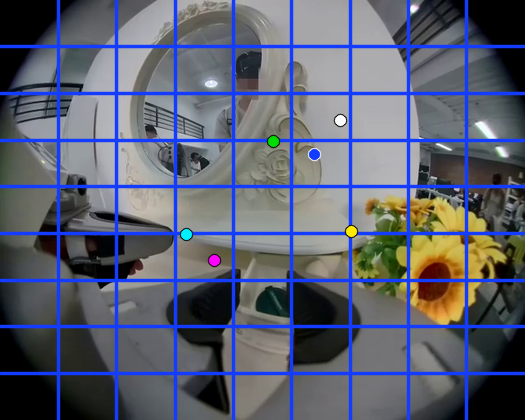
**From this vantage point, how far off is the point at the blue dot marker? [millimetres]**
Approximately 222 mm

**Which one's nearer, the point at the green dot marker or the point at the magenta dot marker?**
The point at the green dot marker

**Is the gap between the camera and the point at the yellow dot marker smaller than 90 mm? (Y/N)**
N

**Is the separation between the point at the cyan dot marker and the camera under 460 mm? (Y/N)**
Y

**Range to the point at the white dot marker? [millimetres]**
Approximately 198 mm

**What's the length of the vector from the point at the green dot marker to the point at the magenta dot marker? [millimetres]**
Approximately 287 mm

